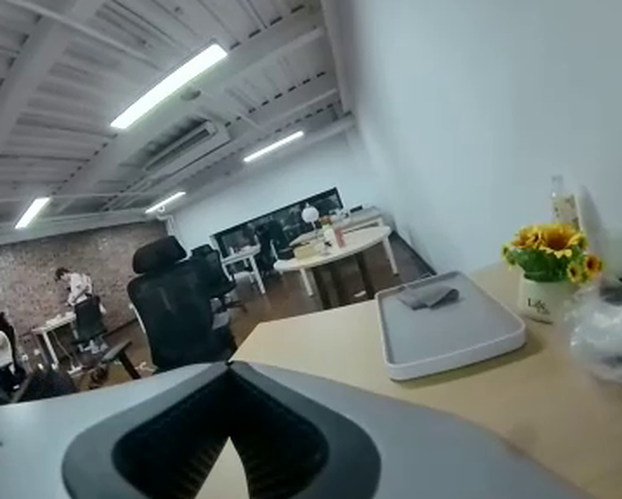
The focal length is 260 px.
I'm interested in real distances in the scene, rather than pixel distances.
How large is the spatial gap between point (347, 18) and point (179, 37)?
4.961 feet

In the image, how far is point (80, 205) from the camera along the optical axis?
12.140ft

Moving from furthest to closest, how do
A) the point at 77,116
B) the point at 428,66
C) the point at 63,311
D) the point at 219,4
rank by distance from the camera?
the point at 63,311, the point at 77,116, the point at 219,4, the point at 428,66

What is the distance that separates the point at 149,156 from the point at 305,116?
303.5cm

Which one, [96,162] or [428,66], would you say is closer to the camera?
[428,66]

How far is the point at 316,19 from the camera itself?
7.091 ft

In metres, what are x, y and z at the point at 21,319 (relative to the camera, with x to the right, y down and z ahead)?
(-4.690, 1.309, 2.601)

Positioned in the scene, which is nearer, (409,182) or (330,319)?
(330,319)

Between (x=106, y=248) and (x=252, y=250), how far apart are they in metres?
3.228

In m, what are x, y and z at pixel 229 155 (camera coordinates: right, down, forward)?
(-1.467, -1.787, 4.542)

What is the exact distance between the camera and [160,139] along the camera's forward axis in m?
3.482

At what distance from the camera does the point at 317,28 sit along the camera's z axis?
2.187 metres

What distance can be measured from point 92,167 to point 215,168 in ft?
7.288

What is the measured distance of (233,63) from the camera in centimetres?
235.1

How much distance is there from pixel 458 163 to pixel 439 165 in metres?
0.315

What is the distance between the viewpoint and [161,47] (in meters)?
1.779

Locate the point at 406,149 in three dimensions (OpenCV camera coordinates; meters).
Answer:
(0.837, -0.828, 2.192)

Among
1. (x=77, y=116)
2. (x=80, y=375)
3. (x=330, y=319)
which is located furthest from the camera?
(x=80, y=375)

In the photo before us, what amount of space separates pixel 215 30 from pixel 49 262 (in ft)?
15.813

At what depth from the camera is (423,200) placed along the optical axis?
230.7 centimetres

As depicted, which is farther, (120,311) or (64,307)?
(120,311)

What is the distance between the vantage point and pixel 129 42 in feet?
4.909

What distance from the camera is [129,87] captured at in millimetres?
2023
